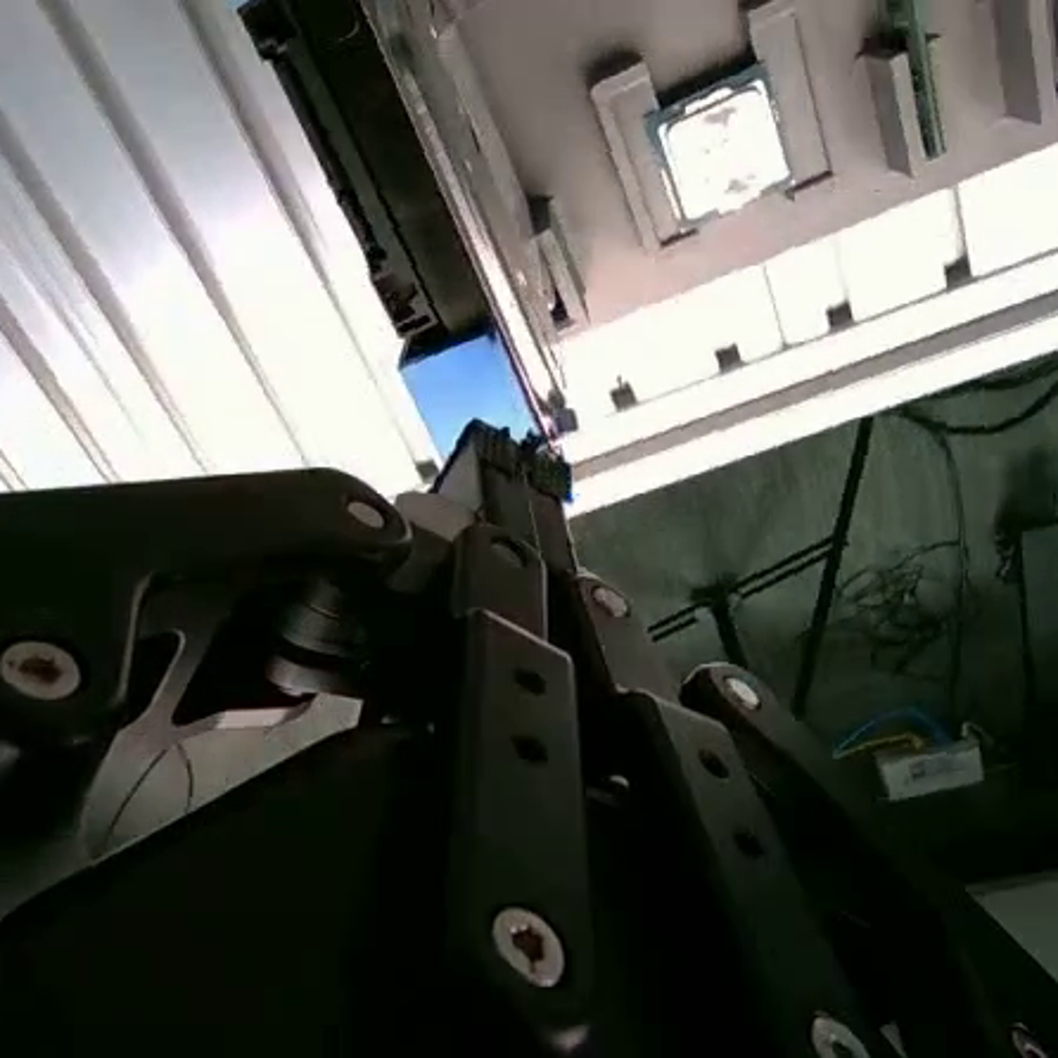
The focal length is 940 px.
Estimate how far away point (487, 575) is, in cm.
11.6
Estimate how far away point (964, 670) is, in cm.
141.4
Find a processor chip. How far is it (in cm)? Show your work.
Pixel: (719, 136)
Opposite edges: (707, 93), (738, 207)
Span in pixels = sqrt((738 - 707)^2 + (207 - 93)^2) = 118 px
Real span ≈ 3.5 cm
Depth = focal length * real span / span in pixels = 940 * 3.5 / 118 = 27.9 cm
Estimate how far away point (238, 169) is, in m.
0.312
